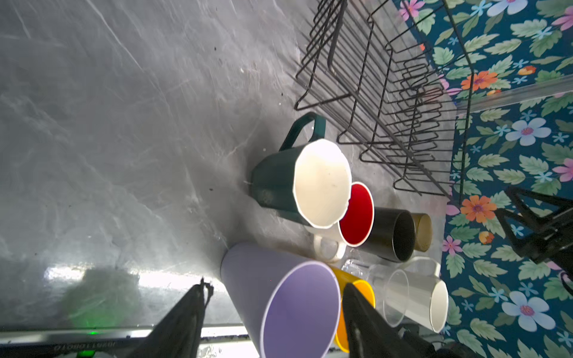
In camera coordinates, the surface at (247, 261) has a depth of two hundred eleven millimetres.
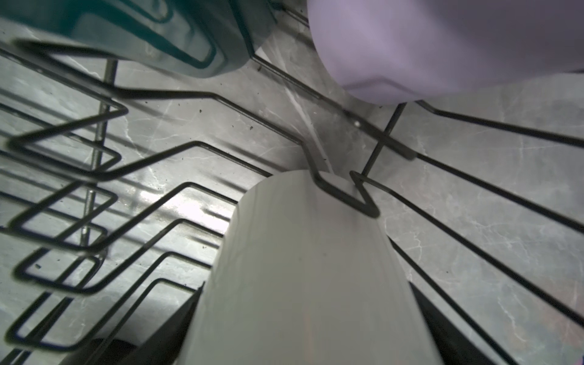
In camera coordinates, the surface at (187, 295) has a depth of one hundred seventy-nine millimetres.
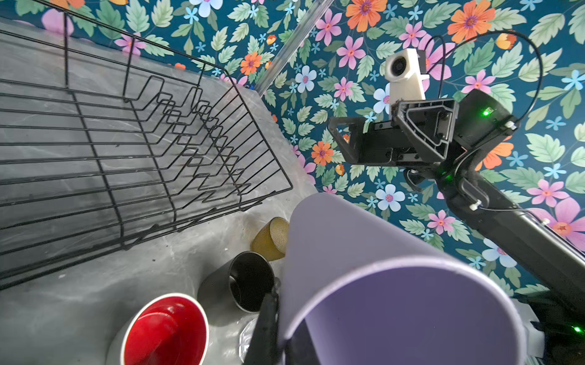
In camera coordinates, the surface at (350, 160) has a depth of three hundred twenty-five millimetres.
